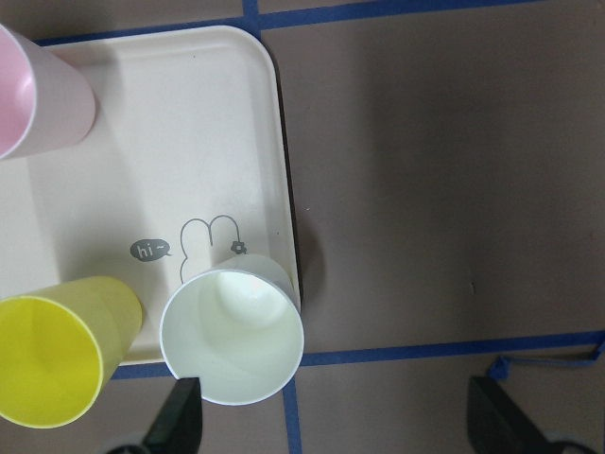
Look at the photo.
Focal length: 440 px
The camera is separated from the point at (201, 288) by 28.8 cm.
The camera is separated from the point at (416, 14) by 28.3 cm.
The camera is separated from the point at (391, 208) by 30.4 cm.
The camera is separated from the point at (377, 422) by 33.0 cm.
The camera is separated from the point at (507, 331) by 31.7 cm.
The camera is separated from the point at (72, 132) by 26.8 cm.
